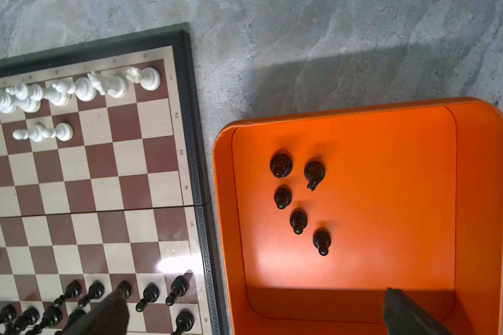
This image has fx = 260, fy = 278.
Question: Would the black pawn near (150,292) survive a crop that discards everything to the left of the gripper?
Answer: No.

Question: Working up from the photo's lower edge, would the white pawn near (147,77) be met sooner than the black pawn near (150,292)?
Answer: No.

